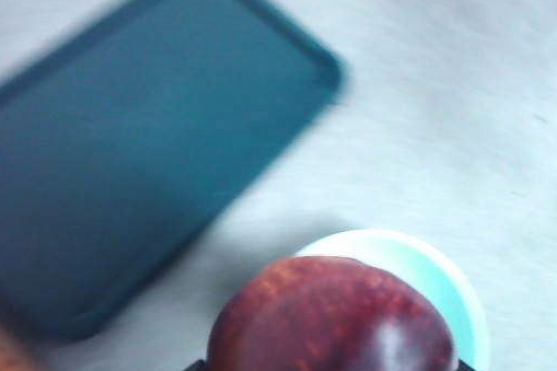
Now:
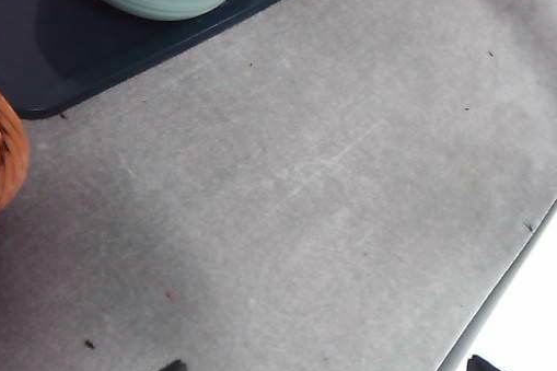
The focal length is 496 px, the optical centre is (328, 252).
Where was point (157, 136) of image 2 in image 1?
[195, 324]
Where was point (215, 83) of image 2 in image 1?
[244, 251]
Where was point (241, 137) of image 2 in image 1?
hidden
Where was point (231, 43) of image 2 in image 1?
[255, 203]
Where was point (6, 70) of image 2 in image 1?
[55, 301]
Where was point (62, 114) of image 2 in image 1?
[110, 327]
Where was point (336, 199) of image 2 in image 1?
hidden
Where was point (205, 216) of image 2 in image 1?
out of view
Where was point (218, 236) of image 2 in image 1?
out of view
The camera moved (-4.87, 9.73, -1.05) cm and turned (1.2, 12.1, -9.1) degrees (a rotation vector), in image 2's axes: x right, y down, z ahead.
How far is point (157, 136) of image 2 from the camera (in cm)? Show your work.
Same point in image 1: (195, 324)
Lens distortion: small
Without the rotation = (195, 324) rotated by (-1.2, -12.1, 9.1) degrees = (62, 309)
Parallax in y = 309 - 136 = 173 px
Pixels from centre = 309 - 252 = 57 px
Depth = (focal length * move down - pixels from centre * move ahead) / parallax = (496 * 9.73 - 57 * (-1.05)) / 173 = (4826.08 - (-59.85)) / 173 = 4885.93 / 173 = 28.2 cm
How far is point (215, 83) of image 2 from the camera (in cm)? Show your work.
Same point in image 1: (244, 251)
Lens distortion: small
Without the rotation = (244, 251) rotated by (-1.2, -12.1, 9.1) degrees = (131, 239)
Parallax in y = 239 - 83 = 156 px
Pixels from centre = 239 - 252 = -13 px
Depth = (focal length * move down - pixels from centre * move ahead) / parallax = (496 * 9.73 - (-13) * (-1.05)) / 156 = (4826.08 - 13.65) / 156 = 4812.43 / 156 = 30.8 cm
